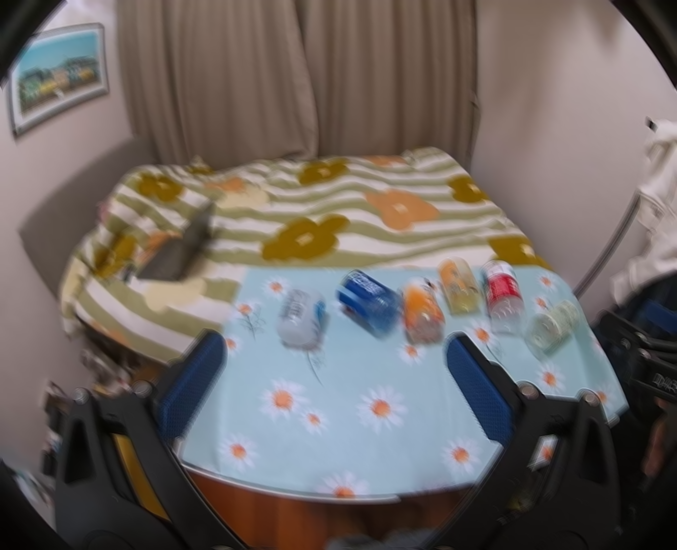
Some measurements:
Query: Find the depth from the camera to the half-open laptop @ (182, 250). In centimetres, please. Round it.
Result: Its depth is about 71 centimeters.
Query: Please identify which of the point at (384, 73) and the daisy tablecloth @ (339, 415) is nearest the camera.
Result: It's the daisy tablecloth @ (339, 415).
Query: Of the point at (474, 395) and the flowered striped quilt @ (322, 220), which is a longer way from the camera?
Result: The flowered striped quilt @ (322, 220) is the farther one.
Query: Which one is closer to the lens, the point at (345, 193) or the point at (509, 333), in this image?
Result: That would be the point at (509, 333).
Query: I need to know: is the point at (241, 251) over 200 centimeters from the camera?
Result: No
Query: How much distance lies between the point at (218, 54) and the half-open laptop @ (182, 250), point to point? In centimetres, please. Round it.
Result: Best guess: 120 centimeters.
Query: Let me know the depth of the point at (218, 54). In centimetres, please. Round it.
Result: Looks like 103 centimeters.
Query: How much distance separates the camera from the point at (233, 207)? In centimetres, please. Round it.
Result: Estimated at 105 centimeters.
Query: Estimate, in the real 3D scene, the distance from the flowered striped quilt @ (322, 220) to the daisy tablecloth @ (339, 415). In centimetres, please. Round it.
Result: I'd say 73 centimeters.
